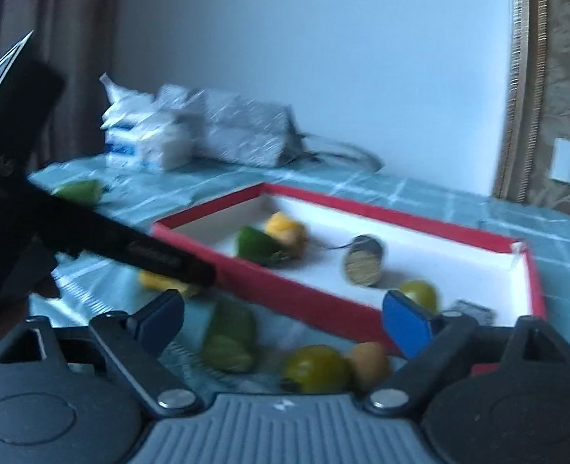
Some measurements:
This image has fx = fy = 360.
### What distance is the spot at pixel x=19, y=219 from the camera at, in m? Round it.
0.13 metres

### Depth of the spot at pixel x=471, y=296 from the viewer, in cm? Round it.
29 centimetres

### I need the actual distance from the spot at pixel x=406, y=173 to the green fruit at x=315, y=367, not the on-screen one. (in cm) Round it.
71 centimetres

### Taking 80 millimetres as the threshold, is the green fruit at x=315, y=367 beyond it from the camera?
yep

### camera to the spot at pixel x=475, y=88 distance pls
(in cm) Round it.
66 centimetres

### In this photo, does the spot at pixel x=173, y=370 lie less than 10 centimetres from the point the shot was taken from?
nope

